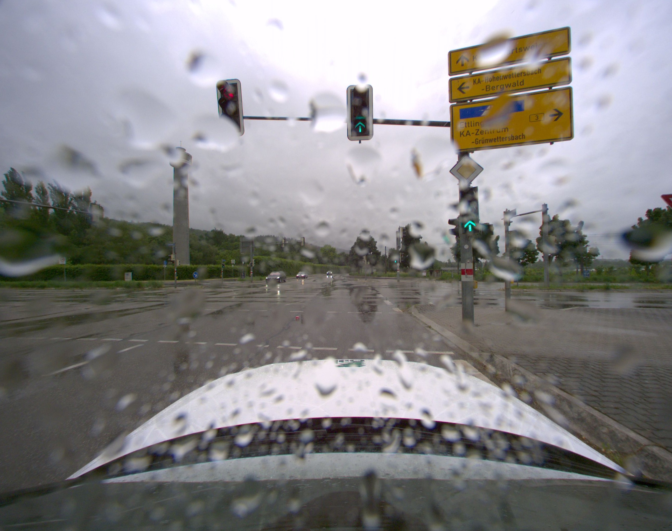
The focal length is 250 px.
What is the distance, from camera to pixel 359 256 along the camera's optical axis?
52930 millimetres

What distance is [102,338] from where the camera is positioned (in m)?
5.76

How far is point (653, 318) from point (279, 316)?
10991 millimetres

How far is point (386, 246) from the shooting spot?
6318cm

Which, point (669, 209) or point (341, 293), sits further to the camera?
point (341, 293)

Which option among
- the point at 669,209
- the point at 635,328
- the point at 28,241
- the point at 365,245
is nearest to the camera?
the point at 669,209

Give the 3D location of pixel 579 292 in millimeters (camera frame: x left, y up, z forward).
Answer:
(-14234, -1668, 14967)

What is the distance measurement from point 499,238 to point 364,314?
3574cm

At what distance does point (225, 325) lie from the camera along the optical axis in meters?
6.97

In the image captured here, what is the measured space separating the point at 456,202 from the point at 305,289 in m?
14.2

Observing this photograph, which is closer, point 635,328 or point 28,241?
point 635,328

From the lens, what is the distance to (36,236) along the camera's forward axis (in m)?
74.1

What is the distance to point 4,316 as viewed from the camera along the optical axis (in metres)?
9.25

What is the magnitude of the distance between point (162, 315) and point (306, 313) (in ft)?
16.2

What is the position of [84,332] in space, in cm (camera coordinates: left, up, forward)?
(654, -173, 641)

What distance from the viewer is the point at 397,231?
30.6 meters

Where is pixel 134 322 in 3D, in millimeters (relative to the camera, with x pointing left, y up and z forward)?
(6283, -1745, 7652)

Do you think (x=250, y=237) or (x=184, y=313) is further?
(x=250, y=237)

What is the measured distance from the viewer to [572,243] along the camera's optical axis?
107 ft

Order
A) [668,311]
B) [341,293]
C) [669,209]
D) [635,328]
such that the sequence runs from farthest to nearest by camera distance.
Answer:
[341,293] > [668,311] > [635,328] > [669,209]

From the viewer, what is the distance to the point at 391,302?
1088 centimetres

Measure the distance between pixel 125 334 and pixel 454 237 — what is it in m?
8.73

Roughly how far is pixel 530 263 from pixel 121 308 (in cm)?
6011
